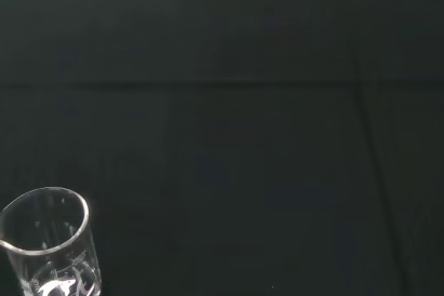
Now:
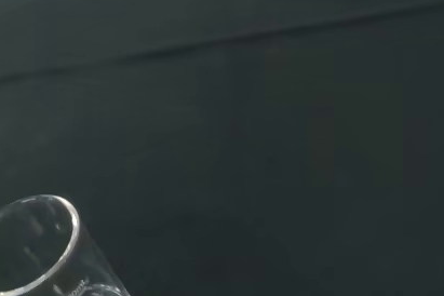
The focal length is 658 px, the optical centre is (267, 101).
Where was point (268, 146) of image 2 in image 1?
[201, 170]
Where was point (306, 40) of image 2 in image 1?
[231, 93]
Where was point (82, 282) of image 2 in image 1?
[83, 252]
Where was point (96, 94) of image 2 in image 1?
[57, 110]
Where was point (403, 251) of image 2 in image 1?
[295, 254]
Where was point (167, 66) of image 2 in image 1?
[118, 96]
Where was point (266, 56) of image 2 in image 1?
[200, 101]
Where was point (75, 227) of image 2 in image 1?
[82, 212]
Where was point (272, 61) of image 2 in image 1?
[205, 105]
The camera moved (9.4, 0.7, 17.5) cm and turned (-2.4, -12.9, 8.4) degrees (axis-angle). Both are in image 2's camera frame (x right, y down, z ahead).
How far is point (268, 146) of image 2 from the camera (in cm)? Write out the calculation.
In image 1: (201, 170)
Lens distortion: small
Corrected for the turn = (201, 170) rotated by (2.4, 12.9, -8.4) degrees = (358, 140)
Parallax in x = 358 - 268 = 90 px
Pixels from centre = 358 - 267 = 91 px
Depth = (focal length * move right - pixels from centre * move ahead) / parallax = (658 * 9.4 - 91 * 17.5) / 90 = (6185.2 - 1592.5) / 90 = 4592.7 / 90 = 51.0 cm
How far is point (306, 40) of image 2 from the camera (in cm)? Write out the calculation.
In image 1: (231, 93)
Lens distortion: small
Corrected for the turn = (231, 93) rotated by (2.4, 12.9, -8.4) degrees = (377, 60)
Parallax in x = 377 - 306 = 71 px
Pixels from centre = 377 - 267 = 110 px
Depth = (focal length * move right - pixels from centre * move ahead) / parallax = (658 * 9.4 - 110 * 17.5) / 71 = (6185.2 - 1925) / 71 = 4260.2 / 71 = 60.0 cm
